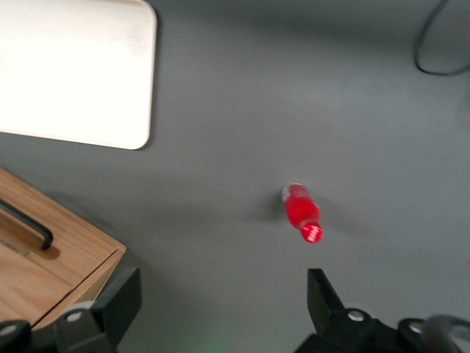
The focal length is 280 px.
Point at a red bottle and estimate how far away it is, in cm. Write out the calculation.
Location: (302, 214)
Endpoints: (290, 222), (317, 204)
Size in pixels = sqrt((317 - 290)^2 + (222 - 204)^2) = 32 px
True size: about 5.4 cm
Depth = focal length * true size / size in pixels = 280 * 5.4 / 32 = 47.2 cm
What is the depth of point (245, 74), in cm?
52.6
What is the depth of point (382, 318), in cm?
62.4
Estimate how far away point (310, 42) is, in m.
0.509
